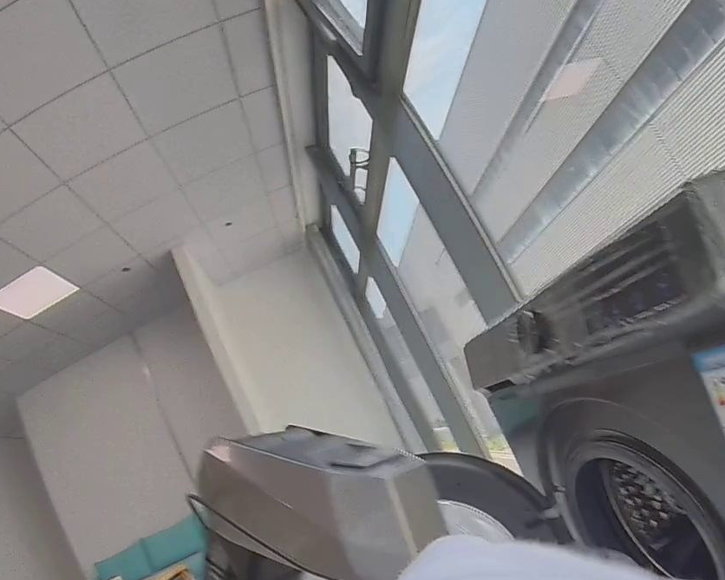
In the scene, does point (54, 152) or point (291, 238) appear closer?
point (54, 152)

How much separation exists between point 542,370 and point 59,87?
2710mm

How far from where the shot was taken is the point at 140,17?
204.7 centimetres

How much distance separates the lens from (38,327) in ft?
13.04

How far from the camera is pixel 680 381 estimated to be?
35.9 centimetres

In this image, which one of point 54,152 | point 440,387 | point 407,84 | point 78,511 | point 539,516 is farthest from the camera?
point 78,511

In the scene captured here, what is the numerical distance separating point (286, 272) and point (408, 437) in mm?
2362

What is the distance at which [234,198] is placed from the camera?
157.69 inches

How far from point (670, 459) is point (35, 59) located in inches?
109.91

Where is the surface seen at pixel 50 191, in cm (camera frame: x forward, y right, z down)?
(272.6, -206.7, -73.2)

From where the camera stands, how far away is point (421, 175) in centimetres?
195.0

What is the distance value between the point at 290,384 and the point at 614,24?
4.57 metres

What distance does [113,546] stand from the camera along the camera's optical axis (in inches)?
168.77

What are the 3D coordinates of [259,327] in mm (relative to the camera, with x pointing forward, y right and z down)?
(5110, -1175, 406)

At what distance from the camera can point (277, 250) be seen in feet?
17.45

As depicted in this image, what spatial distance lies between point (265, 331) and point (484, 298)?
3.67 m

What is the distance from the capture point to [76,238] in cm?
329.9

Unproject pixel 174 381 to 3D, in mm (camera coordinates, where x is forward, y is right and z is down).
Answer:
(4952, -2183, 989)

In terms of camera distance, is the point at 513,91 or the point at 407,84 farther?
the point at 407,84

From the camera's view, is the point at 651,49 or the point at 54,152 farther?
the point at 54,152

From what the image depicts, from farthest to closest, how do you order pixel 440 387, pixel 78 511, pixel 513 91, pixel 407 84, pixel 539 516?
pixel 78 511 → pixel 440 387 → pixel 407 84 → pixel 513 91 → pixel 539 516

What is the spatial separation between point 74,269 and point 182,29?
92.46 inches

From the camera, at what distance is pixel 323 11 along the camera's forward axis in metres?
2.15
